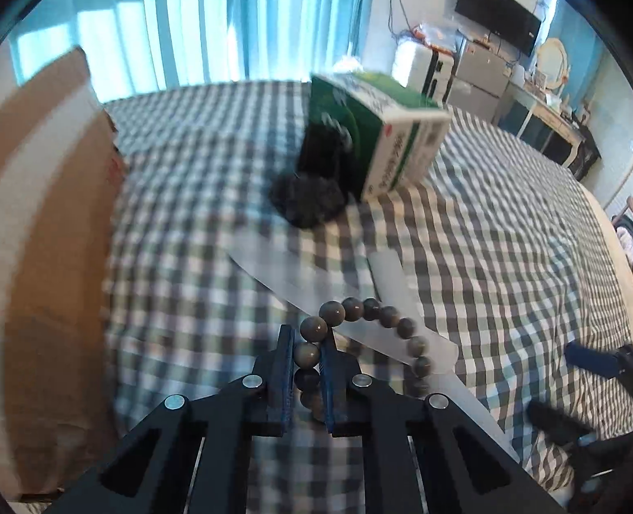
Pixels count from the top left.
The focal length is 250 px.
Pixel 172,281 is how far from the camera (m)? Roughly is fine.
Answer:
Approx. 0.14 m
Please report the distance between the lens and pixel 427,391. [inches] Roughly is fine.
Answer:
Approx. 5 in
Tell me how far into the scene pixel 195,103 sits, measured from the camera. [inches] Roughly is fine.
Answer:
Approx. 10 in
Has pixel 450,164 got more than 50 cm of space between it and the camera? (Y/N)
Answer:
N
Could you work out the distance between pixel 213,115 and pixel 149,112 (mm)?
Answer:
Approx. 106 mm
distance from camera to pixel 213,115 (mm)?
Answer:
Approx. 238 mm
